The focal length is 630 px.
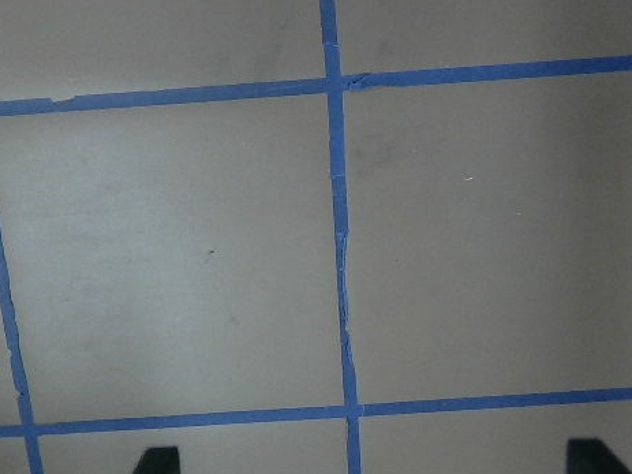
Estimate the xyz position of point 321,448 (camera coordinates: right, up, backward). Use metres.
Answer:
(0.004, -0.161, -0.486)

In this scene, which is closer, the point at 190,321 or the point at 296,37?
the point at 296,37

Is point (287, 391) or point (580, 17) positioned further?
point (287, 391)

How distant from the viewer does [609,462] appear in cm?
13.1

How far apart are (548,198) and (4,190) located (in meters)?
0.377

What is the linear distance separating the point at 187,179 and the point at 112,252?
7.6 cm

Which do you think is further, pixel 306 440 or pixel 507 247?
pixel 306 440

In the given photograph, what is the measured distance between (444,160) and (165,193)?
0.635 ft

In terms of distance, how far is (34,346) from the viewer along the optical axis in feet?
1.534

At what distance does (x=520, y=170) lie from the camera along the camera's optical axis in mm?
435

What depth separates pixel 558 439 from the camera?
1.581 feet

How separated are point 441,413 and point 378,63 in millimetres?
260

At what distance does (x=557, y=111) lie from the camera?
1.395 feet

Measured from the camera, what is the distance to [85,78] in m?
0.423

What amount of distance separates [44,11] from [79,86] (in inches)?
2.03

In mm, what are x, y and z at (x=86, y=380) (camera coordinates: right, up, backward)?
(-170, -106, -474)

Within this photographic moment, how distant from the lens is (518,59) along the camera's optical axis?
418 mm

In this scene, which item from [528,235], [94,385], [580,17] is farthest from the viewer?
[94,385]

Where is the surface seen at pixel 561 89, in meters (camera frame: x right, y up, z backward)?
(0.164, 0.099, -0.422)

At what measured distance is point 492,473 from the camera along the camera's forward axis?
48.9 cm

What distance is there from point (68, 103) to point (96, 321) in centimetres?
15.6

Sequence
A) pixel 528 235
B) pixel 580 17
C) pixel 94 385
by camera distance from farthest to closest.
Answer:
pixel 94 385
pixel 528 235
pixel 580 17

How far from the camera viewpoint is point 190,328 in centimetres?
46.4
